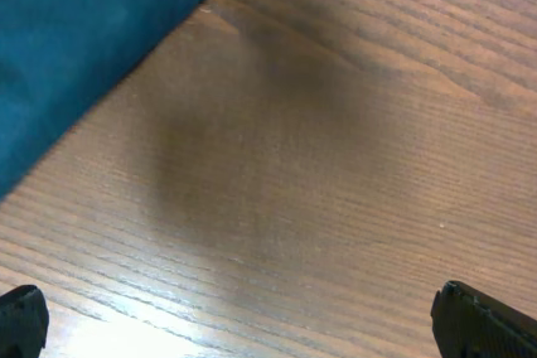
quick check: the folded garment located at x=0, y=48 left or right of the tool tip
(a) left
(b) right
(a) left
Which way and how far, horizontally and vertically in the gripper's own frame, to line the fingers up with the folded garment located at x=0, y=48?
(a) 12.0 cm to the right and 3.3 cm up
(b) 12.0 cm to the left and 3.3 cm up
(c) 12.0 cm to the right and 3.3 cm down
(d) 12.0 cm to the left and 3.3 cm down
(b) 12.0 cm to the left and 3.3 cm up
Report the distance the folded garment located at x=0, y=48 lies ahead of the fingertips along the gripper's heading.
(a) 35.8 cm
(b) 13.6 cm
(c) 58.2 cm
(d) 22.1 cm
(b) 13.6 cm
